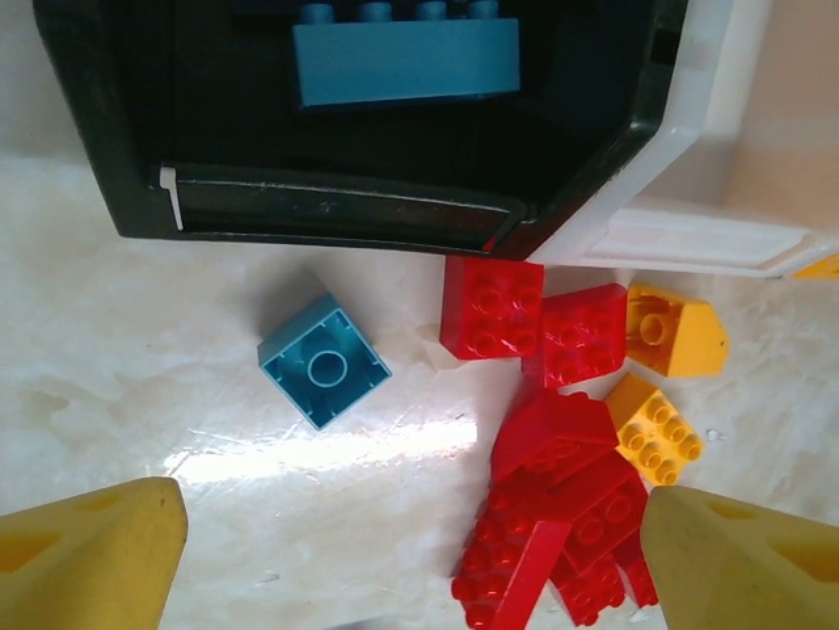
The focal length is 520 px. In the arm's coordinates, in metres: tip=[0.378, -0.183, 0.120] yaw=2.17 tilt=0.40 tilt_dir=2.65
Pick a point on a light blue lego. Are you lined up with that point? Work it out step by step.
Light blue lego: at (316, 357)
Going straight down, the gripper lands at: (326, 359)
Gap right in the picture ≈ -0.002 m
Gap up in the picture ≈ 0.000 m
Picture right, in the arm's axes = (cos(yaw), sin(yaw)) = (cos(2.17), sin(2.17)) = (-0.564, 0.826)
Picture up, in the arm's axes = (-sin(yaw), cos(yaw)) = (-0.826, -0.564)
Move = gap right · picture right + gap up · picture up = -0.002 · (-0.564, 0.826) + 0.000 · (-0.826, -0.564) = (0.001, -0.002) m
Target = tip + move = (0.378, -0.183) + (0.001, -0.002) = (0.379, -0.185) m
Distance to move = √(0.001² + (-0.002)²) = 0.002 m
Lined up (within 0.02 m)? 0.002 < 0.02, so yes
